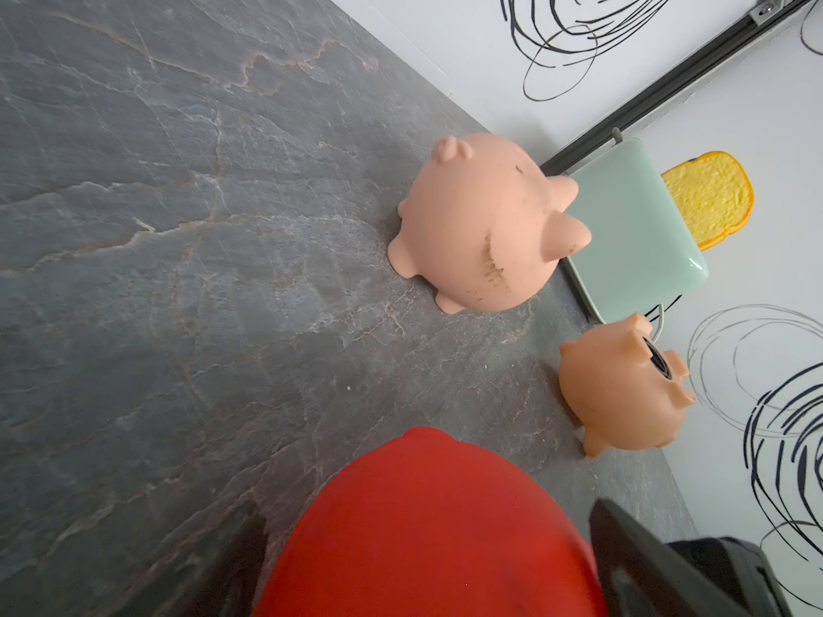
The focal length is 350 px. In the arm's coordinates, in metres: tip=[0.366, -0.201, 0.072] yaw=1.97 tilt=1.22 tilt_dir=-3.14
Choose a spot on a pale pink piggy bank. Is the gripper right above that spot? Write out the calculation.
Pale pink piggy bank: at (487, 234)
Where the gripper would land: (425, 507)
Offset right in the picture: about 0.053 m
Offset up in the picture: about 0.135 m
Picture right, in the arm's axes = (cos(yaw), sin(yaw)) = (cos(1.97), sin(1.97)) = (-0.389, 0.921)
Picture up, in the arm's axes = (-sin(yaw), cos(yaw)) = (-0.921, -0.389)
Move = offset right * picture right + offset up * picture up = 0.053 * (-0.389, 0.921) + 0.135 * (-0.921, -0.389) = (-0.145, -0.004) m
Target = tip + move = (0.366, -0.201) + (-0.145, -0.004) = (0.221, -0.205) m
Length of the move = sqrt((-0.145)^2 + (-0.004)^2) = 0.145 m
Lined up (within 0.02 m)? 0.145 >= 0.02, so no
